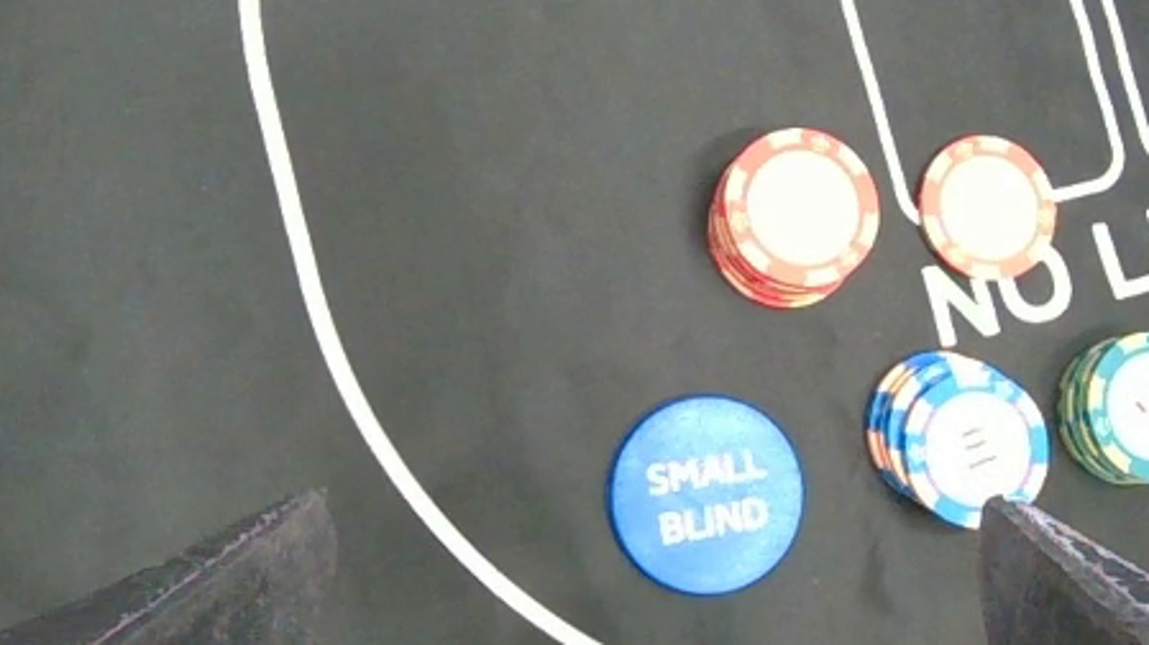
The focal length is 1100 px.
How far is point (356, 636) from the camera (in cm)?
25.3
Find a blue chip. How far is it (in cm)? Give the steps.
Position in the image: (707, 472)
Edge pixels: (705, 398), (705, 595)
Size in the image = 595 - 398 = 197 px
Actual size: about 4.8 cm
Distance from the camera = focal length * actual size / size in the image = 1100 * 4.8 / 197 = 26.8 cm
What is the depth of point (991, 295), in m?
0.30
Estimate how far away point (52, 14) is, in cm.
25.3
